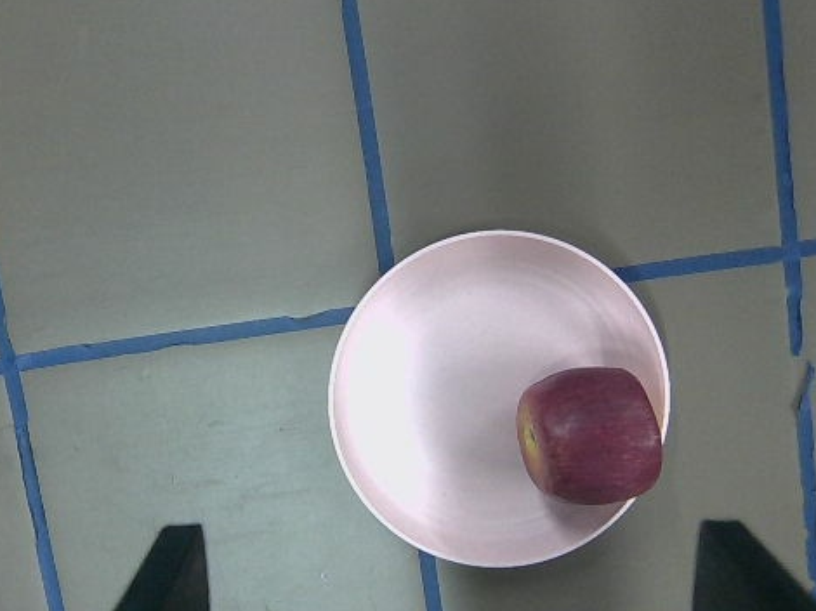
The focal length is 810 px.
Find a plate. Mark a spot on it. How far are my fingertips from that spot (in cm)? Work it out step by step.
Where the fingertips would meet: at (449, 544), depth ≈ 15.9 cm
Plate: at (429, 403), depth ≈ 49.3 cm
Forward = object depth − fingertip depth = 49.3 − 15.9 = 33.4 cm
Right of the fingertips ≈ 1.2 cm
Down from the fingertips ≈ -0.5 cm
Total distance = √(forward² + right² + down²) = √(33.4² + 1.2² + (-0.5)²) = 33.4 cm
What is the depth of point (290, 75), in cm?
47.6
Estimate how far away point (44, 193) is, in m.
0.487
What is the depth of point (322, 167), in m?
0.483
